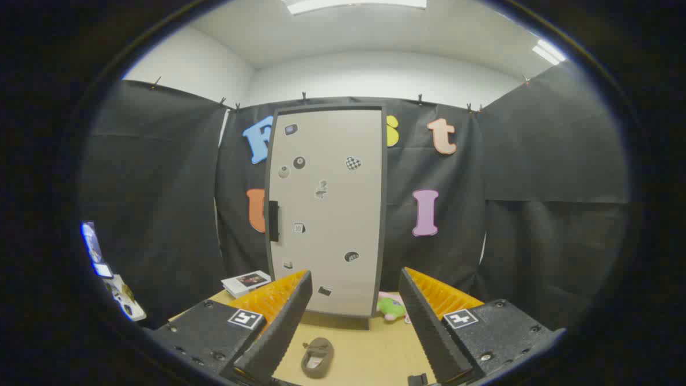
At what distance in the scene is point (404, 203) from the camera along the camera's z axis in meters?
1.044

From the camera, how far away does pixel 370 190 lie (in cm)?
51.6

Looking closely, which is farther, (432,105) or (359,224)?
(432,105)

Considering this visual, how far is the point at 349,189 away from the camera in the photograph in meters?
0.525

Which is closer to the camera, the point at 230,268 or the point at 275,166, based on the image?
the point at 275,166

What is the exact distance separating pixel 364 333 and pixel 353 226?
53.8 centimetres

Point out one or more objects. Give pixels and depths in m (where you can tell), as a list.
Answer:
- dark handle (273, 220): 0.555 m
- plush toy (392, 307): 0.634 m
- dark brown shoe (317, 356)
- tan table (375, 358)
- shoe cabinet (326, 211): 0.533 m
- flat booklet (245, 282): 0.719 m

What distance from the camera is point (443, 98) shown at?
1.074m

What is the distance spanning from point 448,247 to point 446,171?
54.0 cm

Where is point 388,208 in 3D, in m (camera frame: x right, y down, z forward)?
(0.263, 0.104, 1.050)

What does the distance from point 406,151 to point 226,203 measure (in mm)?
1244

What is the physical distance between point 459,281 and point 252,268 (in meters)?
1.425

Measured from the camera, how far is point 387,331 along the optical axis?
0.527 meters

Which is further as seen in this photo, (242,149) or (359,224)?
(242,149)

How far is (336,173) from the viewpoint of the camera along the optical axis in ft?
1.741

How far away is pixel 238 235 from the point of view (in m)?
1.087

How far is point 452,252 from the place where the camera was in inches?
37.50

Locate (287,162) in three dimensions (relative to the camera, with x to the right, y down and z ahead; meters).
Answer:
(-0.172, -0.108, 0.555)
